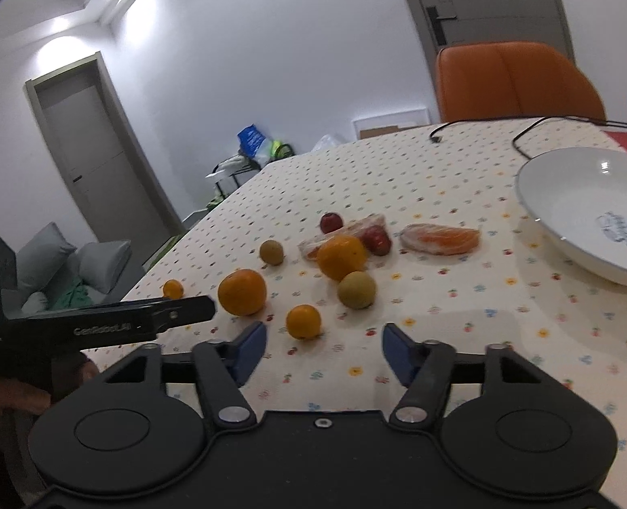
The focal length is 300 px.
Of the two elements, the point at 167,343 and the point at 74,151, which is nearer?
the point at 167,343

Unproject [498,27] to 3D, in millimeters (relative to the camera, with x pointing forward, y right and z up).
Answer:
(988, 926, 1164)

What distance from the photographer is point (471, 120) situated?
46.7 centimetres

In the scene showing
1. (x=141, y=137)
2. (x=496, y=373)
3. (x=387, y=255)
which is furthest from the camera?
(x=141, y=137)

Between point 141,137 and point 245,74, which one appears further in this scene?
point 141,137

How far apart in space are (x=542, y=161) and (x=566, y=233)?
0.086m

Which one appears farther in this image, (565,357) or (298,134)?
(298,134)

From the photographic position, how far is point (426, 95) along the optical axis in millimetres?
1422

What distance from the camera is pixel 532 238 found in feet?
0.654

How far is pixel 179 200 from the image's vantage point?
265.5 cm

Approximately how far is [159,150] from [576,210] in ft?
9.483

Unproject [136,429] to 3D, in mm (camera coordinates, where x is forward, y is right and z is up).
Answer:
(45, -36, -35)

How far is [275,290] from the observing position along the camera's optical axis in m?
0.271

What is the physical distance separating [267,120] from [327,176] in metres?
1.663

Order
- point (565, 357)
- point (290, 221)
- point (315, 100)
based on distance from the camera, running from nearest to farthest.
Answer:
point (565, 357) → point (290, 221) → point (315, 100)

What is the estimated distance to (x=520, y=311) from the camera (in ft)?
0.513

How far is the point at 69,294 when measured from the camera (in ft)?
4.735

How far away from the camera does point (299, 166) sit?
561 millimetres

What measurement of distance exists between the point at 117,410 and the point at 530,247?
0.260 meters

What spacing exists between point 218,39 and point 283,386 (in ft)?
7.133

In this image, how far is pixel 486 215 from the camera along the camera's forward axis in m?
0.244

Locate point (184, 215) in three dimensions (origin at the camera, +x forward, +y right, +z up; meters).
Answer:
(2.734, -1.256, 0.378)

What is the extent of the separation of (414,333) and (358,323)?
0.135 feet
